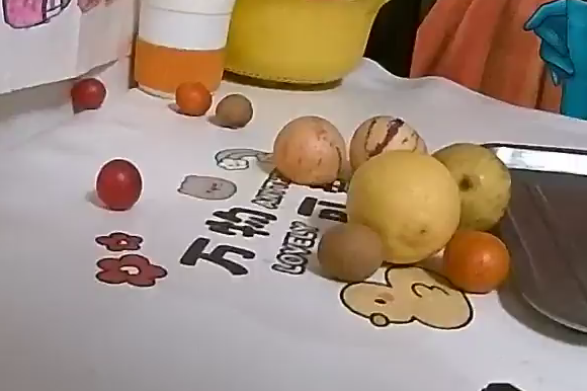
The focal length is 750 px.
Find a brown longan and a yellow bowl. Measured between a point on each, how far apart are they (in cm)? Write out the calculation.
Brown longan: pixel (350, 252), depth ≈ 33.8 cm
Yellow bowl: pixel (301, 37), depth ≈ 68.1 cm
Gap across the image ≈ 17.8 cm
Depth gap = 68.1 − 33.8 = 34.3 cm
Straight-line distance = √(gap across the image² + depth gap²) = √(17.8² + 34.3²) = 38.6 cm
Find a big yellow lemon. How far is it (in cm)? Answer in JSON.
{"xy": [402, 205], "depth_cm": 34.6}
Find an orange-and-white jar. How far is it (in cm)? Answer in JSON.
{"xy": [183, 41], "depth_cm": 62.0}
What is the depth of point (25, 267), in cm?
31.8
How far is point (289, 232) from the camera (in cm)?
39.5
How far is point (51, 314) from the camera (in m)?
0.285
